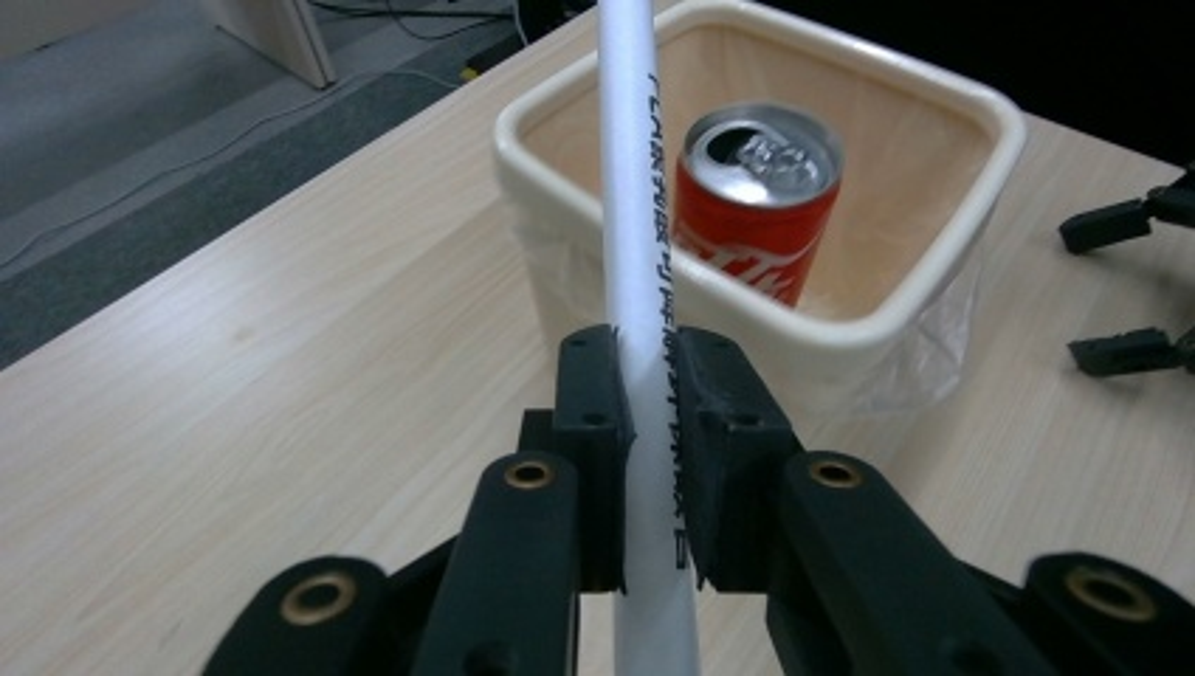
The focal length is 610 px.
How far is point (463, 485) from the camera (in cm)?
30.1
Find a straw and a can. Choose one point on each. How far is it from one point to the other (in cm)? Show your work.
Straw: pixel (652, 609), depth: about 8.2 cm
Can: pixel (762, 159), depth: about 20.5 cm
Difference in the image plane: about 10.8 cm
Depth difference = 20.5 - 8.2 = 12.3 cm
Straight-line distance = sqrt(difference in the image plane^2 + depth difference^2) = sqrt(10.8^2 + 12.3^2) = 16.4 cm
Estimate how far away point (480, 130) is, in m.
0.469
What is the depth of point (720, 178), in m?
0.201
